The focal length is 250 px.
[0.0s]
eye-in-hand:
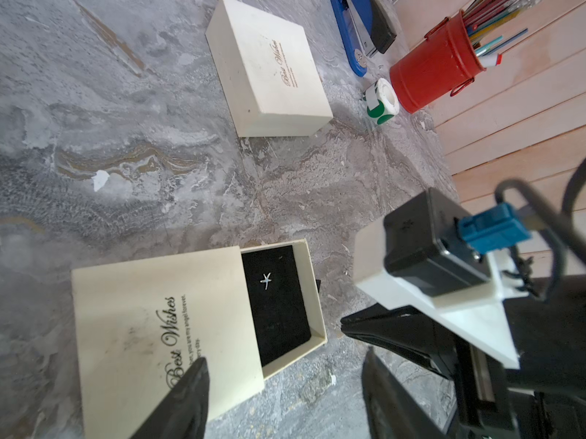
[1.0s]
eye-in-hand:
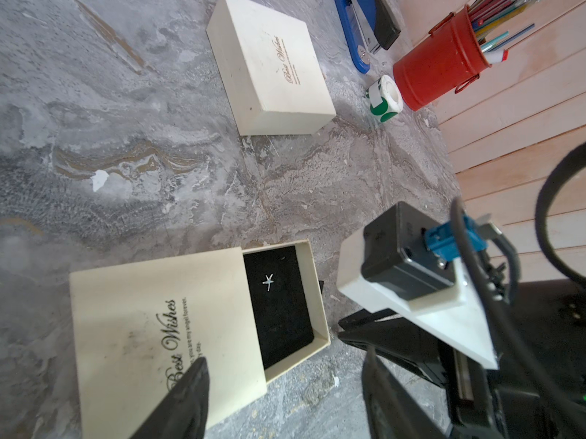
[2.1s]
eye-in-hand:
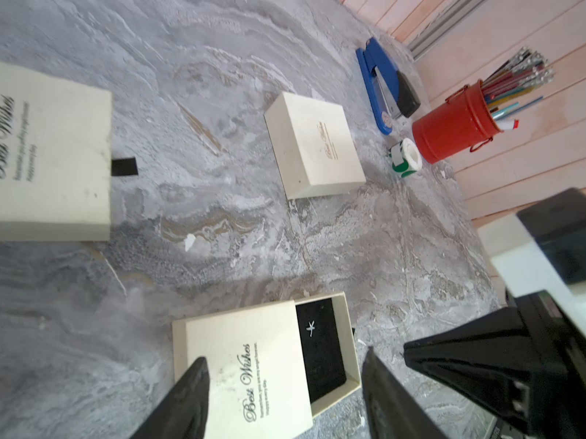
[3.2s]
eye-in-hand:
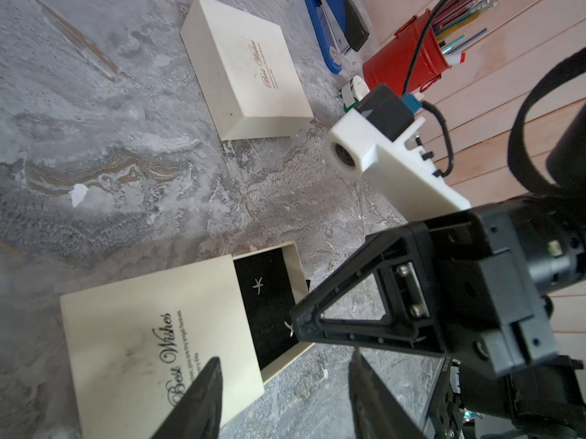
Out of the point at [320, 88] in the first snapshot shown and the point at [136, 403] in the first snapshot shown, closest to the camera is the point at [136, 403] in the first snapshot shown.
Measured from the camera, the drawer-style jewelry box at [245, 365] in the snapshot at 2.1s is 14.6 cm away.
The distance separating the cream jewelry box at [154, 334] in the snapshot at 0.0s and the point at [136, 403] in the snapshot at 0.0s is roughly 2.5 cm.
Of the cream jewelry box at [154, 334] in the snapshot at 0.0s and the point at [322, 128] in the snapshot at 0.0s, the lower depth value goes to the cream jewelry box at [154, 334] in the snapshot at 0.0s.
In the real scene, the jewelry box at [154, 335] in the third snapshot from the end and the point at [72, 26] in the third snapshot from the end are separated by 17.9 cm, point to point.
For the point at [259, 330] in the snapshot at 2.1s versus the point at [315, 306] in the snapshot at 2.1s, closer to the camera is the point at [259, 330] in the snapshot at 2.1s.
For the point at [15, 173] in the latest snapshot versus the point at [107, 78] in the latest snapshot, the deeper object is the point at [107, 78] in the latest snapshot.
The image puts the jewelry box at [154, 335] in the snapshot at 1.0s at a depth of 10.7 cm.
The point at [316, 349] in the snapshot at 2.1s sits 19.8 cm from the camera.
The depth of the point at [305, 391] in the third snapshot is 16.4 cm.
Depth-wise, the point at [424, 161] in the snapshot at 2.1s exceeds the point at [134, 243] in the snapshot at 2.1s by 32.6 cm.
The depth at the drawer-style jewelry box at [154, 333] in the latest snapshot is 10.9 cm.
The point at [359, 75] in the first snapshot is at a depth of 37.1 cm.
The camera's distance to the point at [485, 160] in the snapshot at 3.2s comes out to 55.2 cm.
